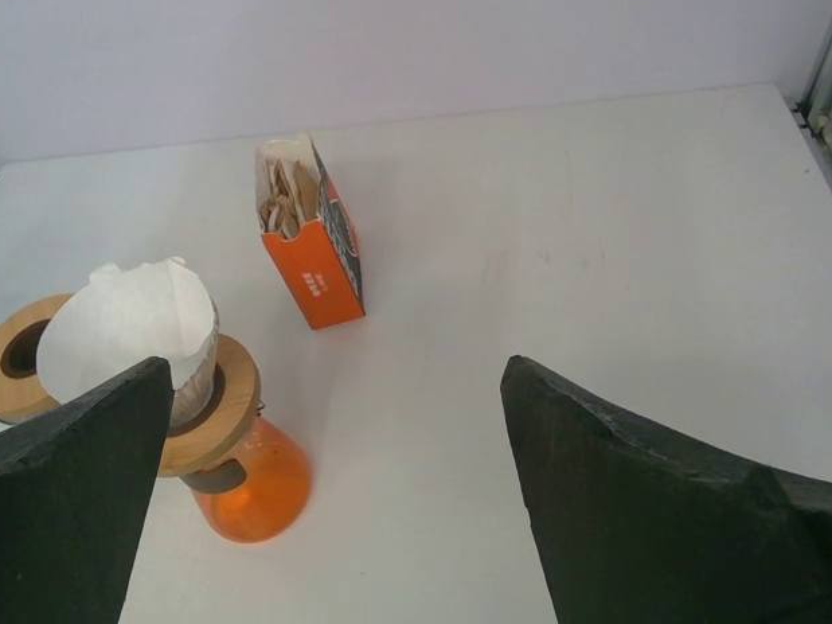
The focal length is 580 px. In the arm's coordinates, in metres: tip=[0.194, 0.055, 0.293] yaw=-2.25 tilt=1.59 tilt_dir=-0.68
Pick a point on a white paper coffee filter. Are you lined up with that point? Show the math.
White paper coffee filter: pixel (139, 315)
Spot straight below the gripper: (448, 617)
Error right in the image ≈ -0.143 m
Error up in the image ≈ 0.124 m
Image right, in the arm's axes = (cos(yaw), sin(yaw)) = (cos(-2.25), sin(-2.25)) = (-0.628, -0.778)
Image up, in the arm's axes = (-sin(yaw), cos(yaw)) = (0.778, -0.628)
Move = error right · image right + error up · image up = -0.143 · (-0.628, -0.778) + 0.124 · (0.778, -0.628) = (0.186, 0.033) m
Target = tip + move = (0.194, 0.055) + (0.186, 0.033) = (0.380, 0.088) m
Distance to move = √(0.186² + 0.033²) = 0.189 m
Lined up (within 0.02 m)? 0.189 ≥ 0.02, so no
